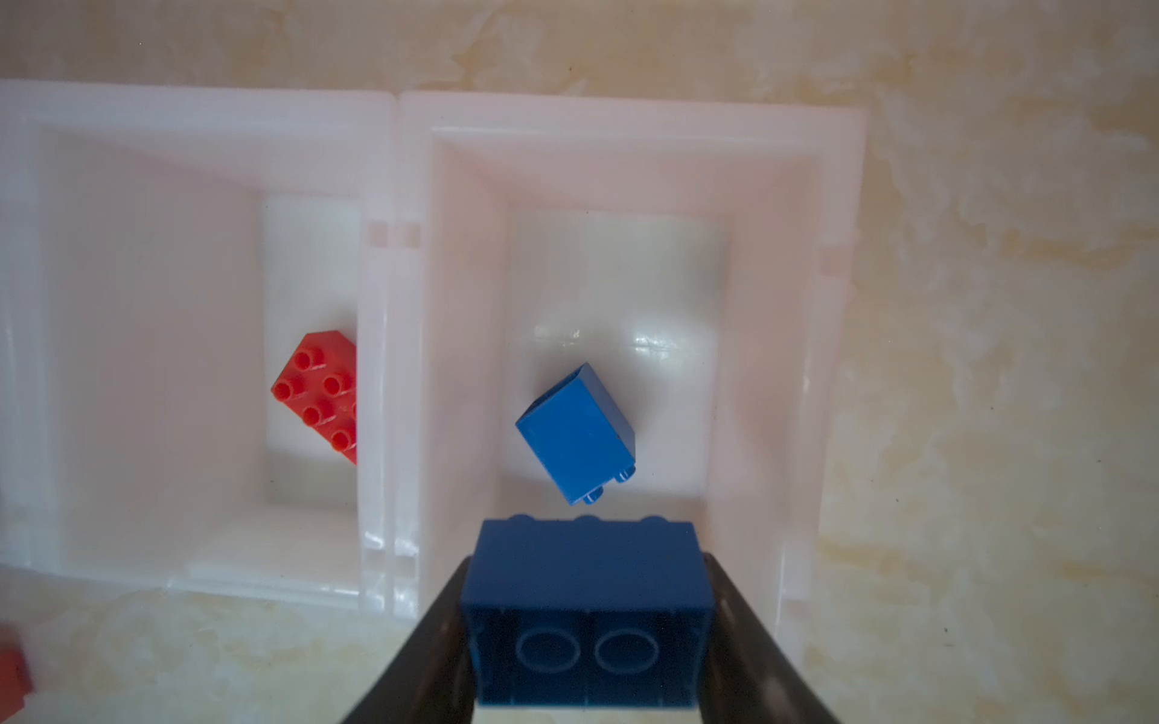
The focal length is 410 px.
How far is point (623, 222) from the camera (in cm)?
18.0
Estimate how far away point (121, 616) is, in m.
0.225
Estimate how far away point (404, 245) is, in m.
0.110
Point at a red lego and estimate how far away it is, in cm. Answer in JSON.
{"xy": [316, 388], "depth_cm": 17.7}
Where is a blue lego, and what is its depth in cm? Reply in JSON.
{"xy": [569, 604], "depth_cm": 7.0}
